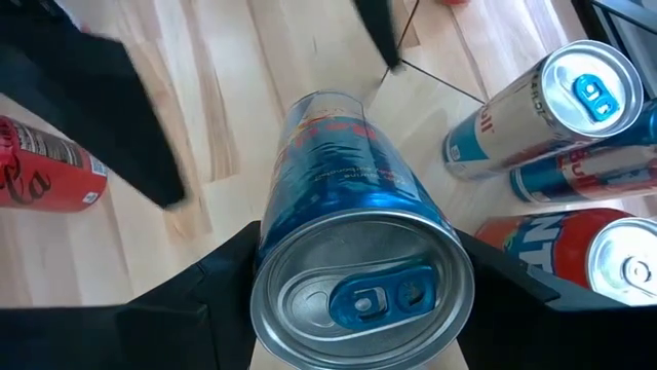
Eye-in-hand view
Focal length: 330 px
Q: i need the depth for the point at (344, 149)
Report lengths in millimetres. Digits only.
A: 91
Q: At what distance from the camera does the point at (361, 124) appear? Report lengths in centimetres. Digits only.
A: 11.4
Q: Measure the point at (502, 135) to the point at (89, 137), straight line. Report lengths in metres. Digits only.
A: 0.209
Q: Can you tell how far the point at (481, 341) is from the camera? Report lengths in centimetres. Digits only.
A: 7.9
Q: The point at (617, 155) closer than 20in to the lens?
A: Yes
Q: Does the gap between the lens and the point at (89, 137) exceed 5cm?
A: Yes
